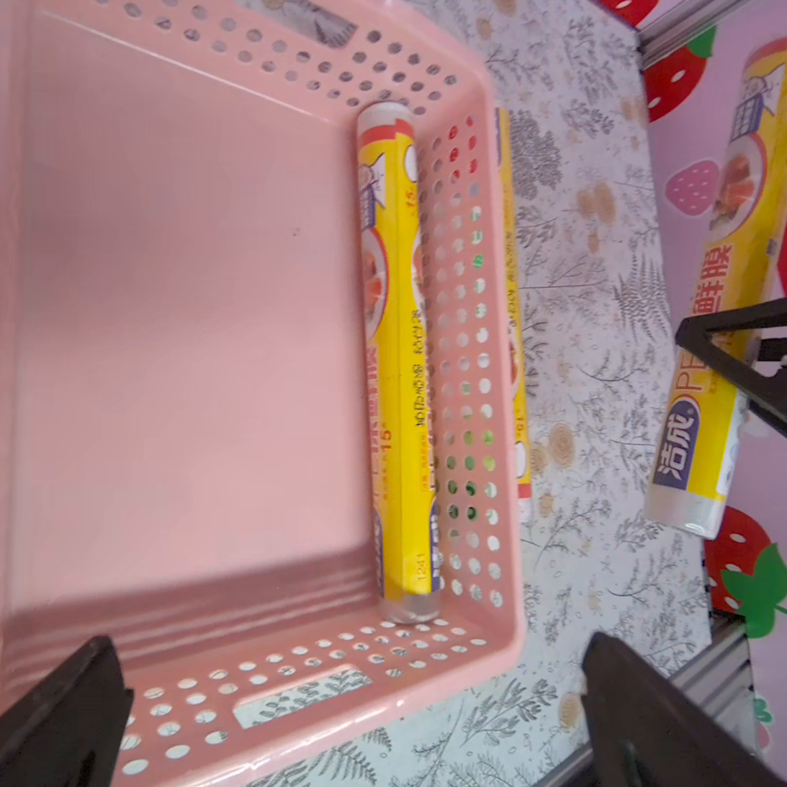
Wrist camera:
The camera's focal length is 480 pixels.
fingertip-to-outermost yellow roll near 706,409 distance: 0.287 m
the pink basket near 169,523 forward separation from fingertips along the approach axis: 0.128 m
side offset from the gripper to the pink basket: left by 0.100 m
